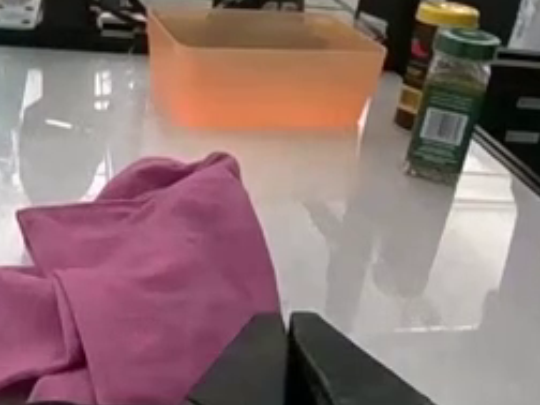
depth from camera for the spot at pixel <155, 170>
A: 39.8 cm
B: 60.5 cm
A

What depth does the camera see the spot at pixel <416, 170> at?
A: 91.9 cm
B: 53.4 cm
B

How far does the camera sit from the spot at pixel <159, 183>?
A: 22.7 cm
B: 68.2 cm
C: 118.4 cm
D: 39.3 cm
D

Which of the spot at pixel <232, 318> and the spot at pixel <18, 108> is at the greater distance from the camera?
A: the spot at pixel <18, 108>
B: the spot at pixel <232, 318>
A

